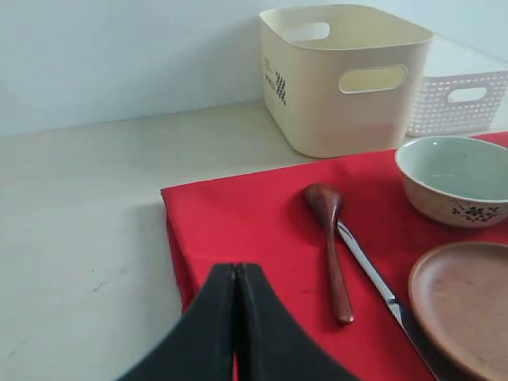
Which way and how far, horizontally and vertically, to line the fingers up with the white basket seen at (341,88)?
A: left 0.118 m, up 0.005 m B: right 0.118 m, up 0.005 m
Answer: B
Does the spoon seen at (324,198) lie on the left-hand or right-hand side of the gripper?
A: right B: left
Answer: A
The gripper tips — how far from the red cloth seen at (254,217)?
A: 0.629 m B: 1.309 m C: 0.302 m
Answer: C
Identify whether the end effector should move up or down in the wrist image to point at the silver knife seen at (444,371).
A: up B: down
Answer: B
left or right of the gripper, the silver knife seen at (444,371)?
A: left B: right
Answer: B
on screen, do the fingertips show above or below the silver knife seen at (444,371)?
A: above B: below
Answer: A
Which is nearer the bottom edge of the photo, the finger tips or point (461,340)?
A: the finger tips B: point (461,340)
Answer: B
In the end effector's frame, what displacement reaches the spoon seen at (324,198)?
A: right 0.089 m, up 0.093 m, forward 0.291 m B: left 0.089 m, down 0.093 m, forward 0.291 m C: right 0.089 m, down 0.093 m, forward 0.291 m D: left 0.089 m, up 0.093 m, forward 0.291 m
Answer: C
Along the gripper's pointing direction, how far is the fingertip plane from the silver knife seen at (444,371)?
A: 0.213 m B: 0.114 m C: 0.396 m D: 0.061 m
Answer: B
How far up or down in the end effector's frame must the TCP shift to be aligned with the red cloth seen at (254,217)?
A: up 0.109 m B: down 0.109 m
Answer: B
